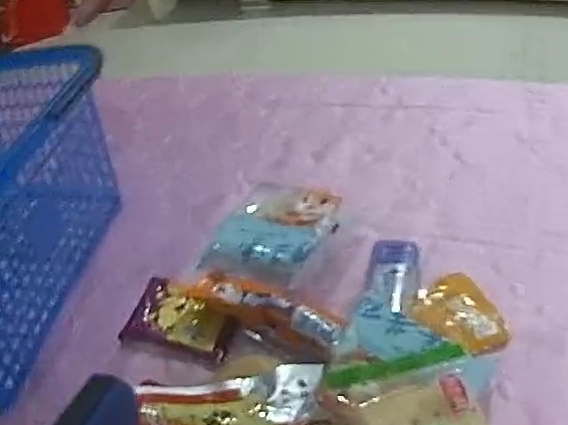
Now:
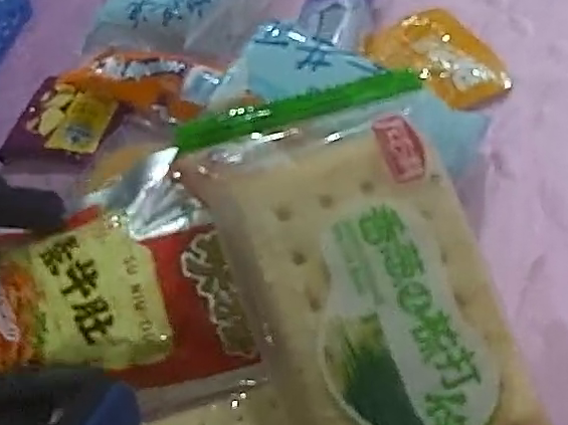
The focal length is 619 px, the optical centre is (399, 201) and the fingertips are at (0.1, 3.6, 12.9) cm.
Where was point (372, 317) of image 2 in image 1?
out of view
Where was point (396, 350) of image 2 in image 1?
out of view
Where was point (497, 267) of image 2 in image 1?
out of view
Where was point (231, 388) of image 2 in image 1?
out of view
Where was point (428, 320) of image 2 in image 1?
out of view
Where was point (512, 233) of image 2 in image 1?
out of view
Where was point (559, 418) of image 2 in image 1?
out of view
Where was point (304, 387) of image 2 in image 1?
out of view
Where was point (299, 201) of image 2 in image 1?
[400, 422]
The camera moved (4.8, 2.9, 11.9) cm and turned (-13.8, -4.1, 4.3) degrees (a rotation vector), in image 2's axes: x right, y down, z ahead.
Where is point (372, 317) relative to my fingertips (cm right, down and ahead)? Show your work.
Same point in image 1: out of view, so can't triangulate
Depth ≈ 14.4 cm
Right of the camera = (x - centre x) * depth / focal length = (372 - 399) * 14.4 / 619 = -0.6 cm
Down from the camera = (y - centre y) * depth / focal length = (317 - 201) * 14.4 / 619 = 2.7 cm
Offset = (right, down, depth) - fingertips = (-0.6, 2.7, 14.4) - (0.1, 3.6, 12.9) = (-0.7, -0.9, 1.5) cm
Between the fingers? no
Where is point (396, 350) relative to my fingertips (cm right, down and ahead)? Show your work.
Same point in image 1: out of view, so can't triangulate
Depth ≈ 14.1 cm
Right of the camera = (x - centre x) * depth / focal length = (396 - 399) * 14.1 / 619 = -0.1 cm
Down from the camera = (y - centre y) * depth / focal length = (350 - 201) * 14.1 / 619 = 3.4 cm
Offset = (right, down, depth) - fingertips = (-0.1, 3.4, 14.1) - (0.1, 3.6, 12.9) = (-0.2, -0.2, 1.2) cm
Between the fingers? maybe
